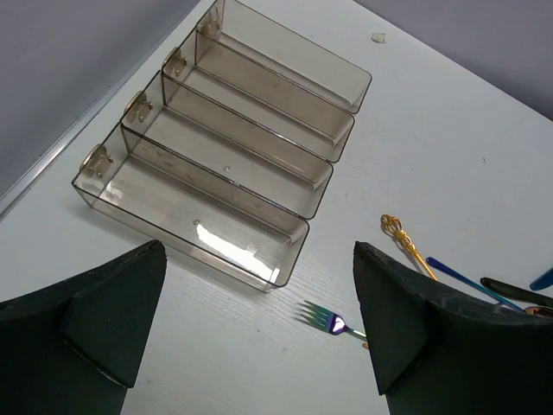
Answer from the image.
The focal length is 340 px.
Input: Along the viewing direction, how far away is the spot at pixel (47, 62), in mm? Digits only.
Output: 360
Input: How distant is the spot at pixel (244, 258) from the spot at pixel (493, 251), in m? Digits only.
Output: 0.360
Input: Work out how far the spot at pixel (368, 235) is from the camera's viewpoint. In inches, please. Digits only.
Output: 17.4
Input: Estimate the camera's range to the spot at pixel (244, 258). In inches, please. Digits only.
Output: 15.5
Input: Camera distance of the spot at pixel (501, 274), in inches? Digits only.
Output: 18.5
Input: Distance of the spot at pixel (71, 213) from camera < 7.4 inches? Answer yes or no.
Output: no
